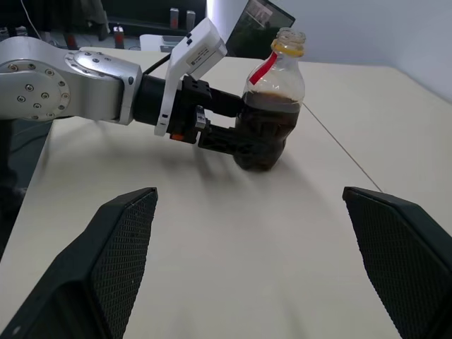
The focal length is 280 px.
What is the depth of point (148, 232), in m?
0.094
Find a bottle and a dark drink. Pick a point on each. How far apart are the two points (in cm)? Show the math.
Bottle: at (273, 92), depth ≈ 28.8 cm
Dark drink: at (269, 116), depth ≈ 29.7 cm
Difference in the image plane ≈ 2.4 cm
Depth difference = 29.7 - 28.8 = 0.9 cm
Straight-line distance = sqrt(difference in the image plane^2 + depth difference^2) = sqrt(2.4^2 + 0.9^2) = 2.6 cm
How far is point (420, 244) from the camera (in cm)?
6.3
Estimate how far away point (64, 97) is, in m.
0.251
